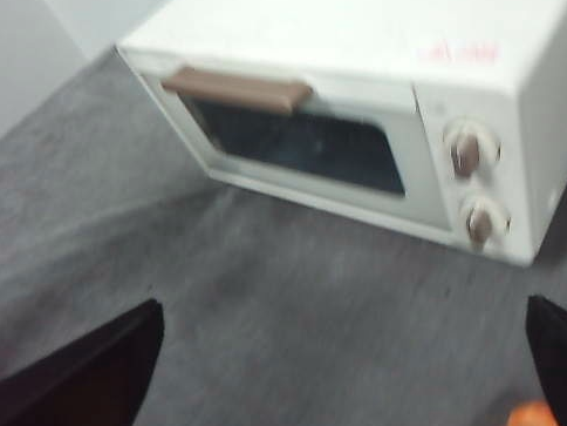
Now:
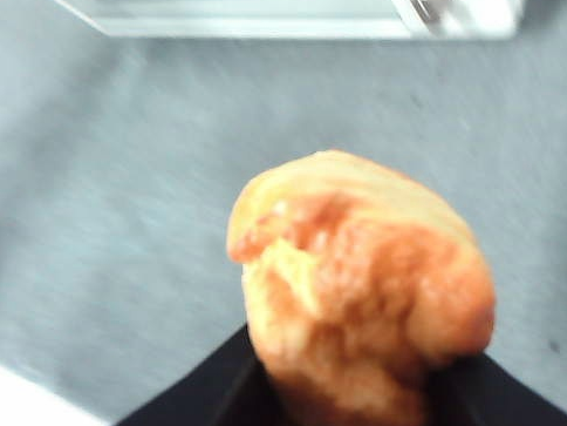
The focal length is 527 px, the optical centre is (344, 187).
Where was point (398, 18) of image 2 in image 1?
[449, 230]
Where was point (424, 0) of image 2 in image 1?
[474, 227]
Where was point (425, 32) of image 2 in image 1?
[465, 245]
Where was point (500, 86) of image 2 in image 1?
[514, 300]
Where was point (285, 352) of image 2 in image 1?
moved
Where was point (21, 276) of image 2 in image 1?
hidden
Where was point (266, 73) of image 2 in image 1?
[331, 239]
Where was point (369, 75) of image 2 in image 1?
[413, 264]
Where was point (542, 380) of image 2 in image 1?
out of view
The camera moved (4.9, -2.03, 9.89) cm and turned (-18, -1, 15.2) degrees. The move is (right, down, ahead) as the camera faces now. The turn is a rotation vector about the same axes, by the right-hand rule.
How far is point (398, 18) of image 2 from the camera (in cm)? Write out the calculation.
In image 1: (449, 230)
Lens distortion: small
Without the rotation = (449, 230) rotated by (18, 1, -15.2) degrees = (448, 32)
Shift in x = 448 - 398 = 50 px
Pixels from centre = 448 - 344 = 104 px
Depth = (focal length · move right - pixels from centre · move ahead) / shift = (527 · 4.9 - 104 · 9.89) / 50 = (2582.3 - 1028.56) / 50 = 1553.74 / 50 = 31.1 cm
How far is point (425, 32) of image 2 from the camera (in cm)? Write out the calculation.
In image 1: (465, 245)
Lens distortion: small
Without the rotation = (465, 245) rotated by (18, 1, -15.2) degrees = (467, 43)
Shift in x = 467 - 425 = 42 px
Pixels from centre = 467 - 344 = 123 px
Depth = (focal length · move right - pixels from centre · move ahead) / shift = (527 · 4.9 - 123 · 9.89) / 42 = (2582.3 - 1216.47) / 42 = 1365.83 / 42 = 32.5 cm
